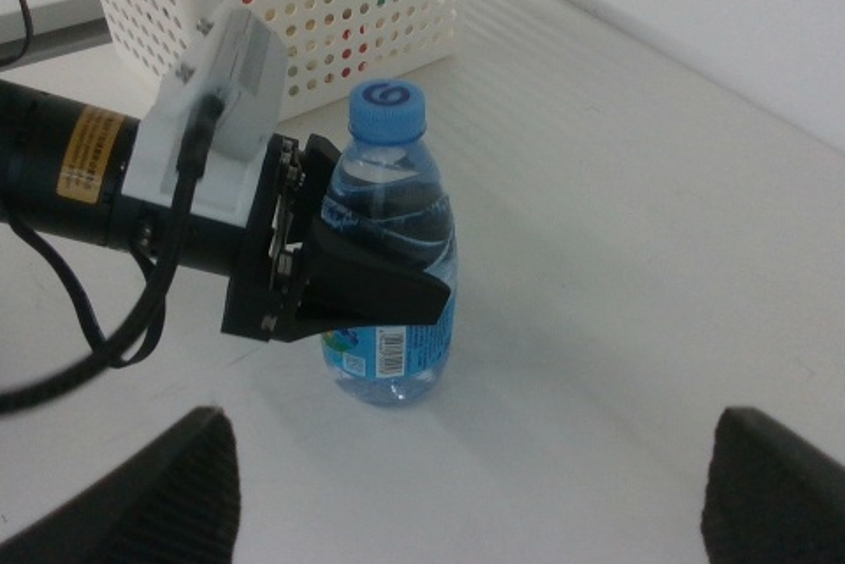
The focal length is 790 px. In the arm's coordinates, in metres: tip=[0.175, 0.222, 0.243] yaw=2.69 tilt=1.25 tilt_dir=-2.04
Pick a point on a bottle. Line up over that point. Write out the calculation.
Bottle: at (387, 206)
Spot straight below the gripper: below the picture
Offset right in the picture ≈ -0.021 m
Offset up in the picture ≈ 0.183 m
Picture right, in the arm's axes = (cos(yaw), sin(yaw)) = (cos(2.69), sin(2.69)) = (-0.900, 0.436)
Picture up, in the arm's axes = (-sin(yaw), cos(yaw)) = (-0.436, -0.900)
Move = offset right * picture right + offset up * picture up = -0.021 * (-0.900, 0.436) + 0.183 * (-0.436, -0.900) = (-0.061, -0.174) m
Target = tip + move = (0.175, 0.222) + (-0.061, -0.174) = (0.114, 0.048) m
Distance to move = sqrt((-0.061)^2 + (-0.174)^2) = 0.184 m
Already lined up (within 0.02 m)? 0.184 >= 0.02, so no
